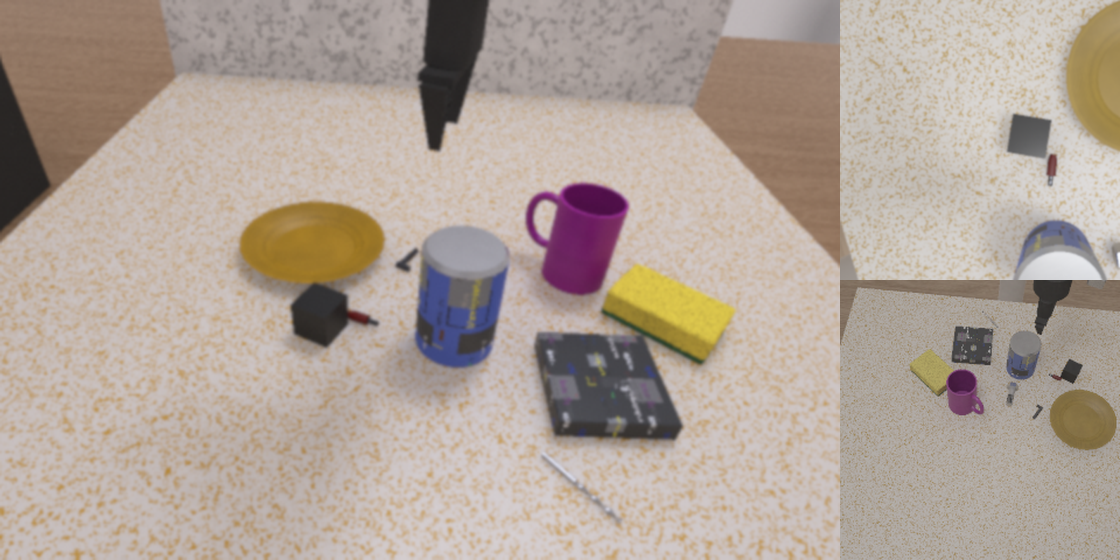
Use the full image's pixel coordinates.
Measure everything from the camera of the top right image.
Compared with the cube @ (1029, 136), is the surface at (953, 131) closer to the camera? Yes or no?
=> no
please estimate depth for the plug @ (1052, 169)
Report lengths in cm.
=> 32.0 centimetres or so.
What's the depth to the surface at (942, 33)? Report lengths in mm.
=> The depth is 365 millimetres.
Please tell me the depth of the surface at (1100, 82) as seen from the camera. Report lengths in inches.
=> Approximately 12.7 inches.
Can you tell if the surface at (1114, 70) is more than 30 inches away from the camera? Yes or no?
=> no
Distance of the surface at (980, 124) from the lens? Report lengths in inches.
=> It's roughly 13.8 inches from the lens.
